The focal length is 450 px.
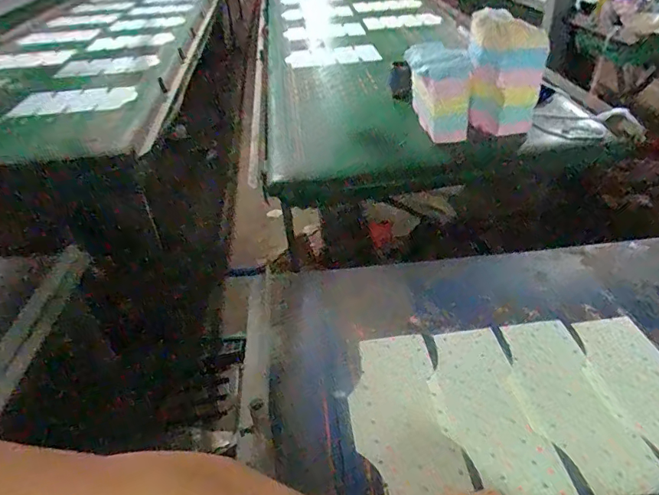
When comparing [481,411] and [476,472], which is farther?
[481,411]

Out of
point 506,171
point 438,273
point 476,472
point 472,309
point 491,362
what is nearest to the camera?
point 476,472

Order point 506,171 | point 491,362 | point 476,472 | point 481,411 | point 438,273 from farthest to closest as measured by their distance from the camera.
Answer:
point 506,171 > point 438,273 > point 491,362 > point 481,411 > point 476,472

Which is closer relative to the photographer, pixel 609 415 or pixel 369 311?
pixel 609 415

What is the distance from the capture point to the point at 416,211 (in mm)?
1903

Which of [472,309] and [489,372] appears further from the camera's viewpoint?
[472,309]

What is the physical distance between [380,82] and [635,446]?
7.124ft

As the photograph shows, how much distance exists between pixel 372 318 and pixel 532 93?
1.200m

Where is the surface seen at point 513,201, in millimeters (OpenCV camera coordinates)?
(766, -189, 1866)

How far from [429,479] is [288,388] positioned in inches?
9.73

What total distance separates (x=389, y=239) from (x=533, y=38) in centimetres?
92.9

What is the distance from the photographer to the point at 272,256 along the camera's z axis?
2.171m

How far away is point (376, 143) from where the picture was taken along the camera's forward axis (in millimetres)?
1696

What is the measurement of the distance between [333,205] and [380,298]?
1.143 metres

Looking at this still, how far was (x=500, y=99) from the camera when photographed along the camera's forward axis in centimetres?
158.1

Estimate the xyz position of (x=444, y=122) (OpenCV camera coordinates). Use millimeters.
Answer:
(417, -451, 1640)

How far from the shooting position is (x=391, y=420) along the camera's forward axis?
2.090 feet

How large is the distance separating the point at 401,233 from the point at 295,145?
1.944 ft

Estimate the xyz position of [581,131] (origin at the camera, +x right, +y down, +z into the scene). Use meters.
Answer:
(0.946, -0.435, 1.683)

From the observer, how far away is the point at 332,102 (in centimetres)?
249.8

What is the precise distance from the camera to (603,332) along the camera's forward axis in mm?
750

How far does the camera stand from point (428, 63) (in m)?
1.571

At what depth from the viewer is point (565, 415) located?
62.5 centimetres
